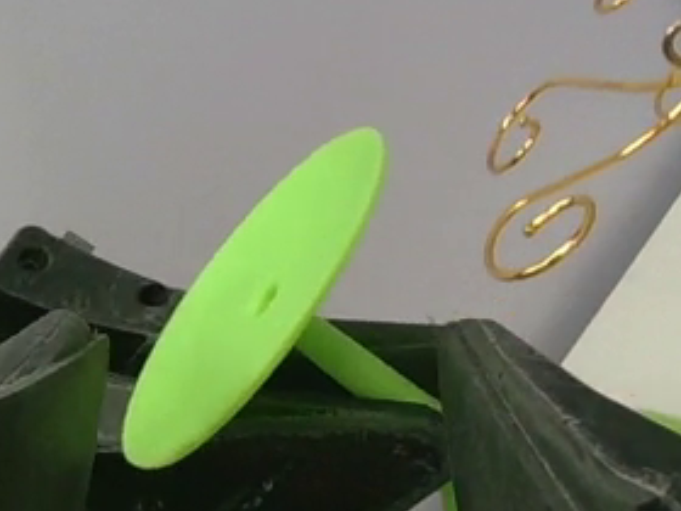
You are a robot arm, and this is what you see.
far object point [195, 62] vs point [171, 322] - point [195, 62]
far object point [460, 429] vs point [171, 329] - point [171, 329]
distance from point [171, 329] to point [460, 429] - 85 mm
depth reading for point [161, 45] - 749 mm
